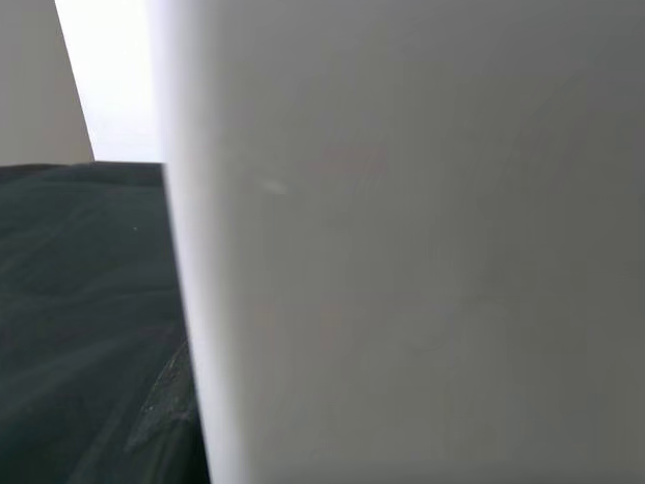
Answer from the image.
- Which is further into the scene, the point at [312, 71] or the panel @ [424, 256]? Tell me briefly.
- The point at [312, 71], by depth.
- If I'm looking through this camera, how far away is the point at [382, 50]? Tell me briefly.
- About 12.1 cm.
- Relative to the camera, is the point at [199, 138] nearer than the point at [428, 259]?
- No.
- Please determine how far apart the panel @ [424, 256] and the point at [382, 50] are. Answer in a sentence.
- I get 6.1 cm.
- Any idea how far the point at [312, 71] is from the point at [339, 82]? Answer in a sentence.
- They're about 1.4 cm apart.
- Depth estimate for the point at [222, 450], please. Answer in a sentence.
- It's 8.5 cm away.
